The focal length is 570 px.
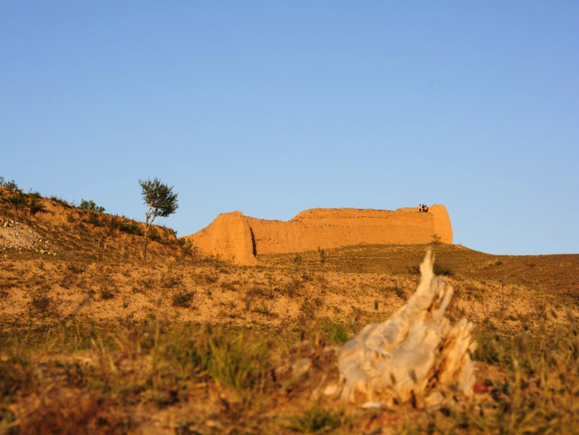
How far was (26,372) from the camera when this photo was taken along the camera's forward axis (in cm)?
537

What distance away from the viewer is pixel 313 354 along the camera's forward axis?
5786mm

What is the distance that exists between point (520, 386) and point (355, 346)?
176cm

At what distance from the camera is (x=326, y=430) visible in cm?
484

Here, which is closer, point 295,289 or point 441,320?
point 441,320

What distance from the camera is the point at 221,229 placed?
2207 inches

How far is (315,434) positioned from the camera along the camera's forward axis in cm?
473

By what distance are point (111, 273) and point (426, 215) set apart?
51846 millimetres

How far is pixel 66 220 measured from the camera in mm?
43589

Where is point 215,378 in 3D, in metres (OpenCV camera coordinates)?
(-0.72, 1.57, 5.53)

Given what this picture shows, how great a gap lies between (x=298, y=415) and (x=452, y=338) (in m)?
1.95

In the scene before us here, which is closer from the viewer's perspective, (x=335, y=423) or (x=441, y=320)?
(x=335, y=423)

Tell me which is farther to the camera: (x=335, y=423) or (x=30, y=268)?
(x=30, y=268)

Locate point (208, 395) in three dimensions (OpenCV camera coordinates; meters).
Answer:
(-0.79, 1.72, 5.50)

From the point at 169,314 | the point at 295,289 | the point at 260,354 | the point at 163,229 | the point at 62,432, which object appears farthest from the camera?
the point at 163,229

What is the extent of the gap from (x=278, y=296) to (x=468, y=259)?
37.0 meters

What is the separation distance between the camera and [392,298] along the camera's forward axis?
26369mm

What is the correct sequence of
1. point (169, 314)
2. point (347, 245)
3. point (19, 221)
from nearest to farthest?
point (169, 314)
point (19, 221)
point (347, 245)

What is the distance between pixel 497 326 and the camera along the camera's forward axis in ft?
76.7

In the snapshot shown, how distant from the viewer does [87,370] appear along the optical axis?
5.79 metres

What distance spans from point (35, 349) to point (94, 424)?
12.2 feet

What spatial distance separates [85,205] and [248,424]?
161 feet

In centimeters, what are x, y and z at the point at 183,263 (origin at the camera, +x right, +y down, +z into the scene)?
(-539, 232, 2891)
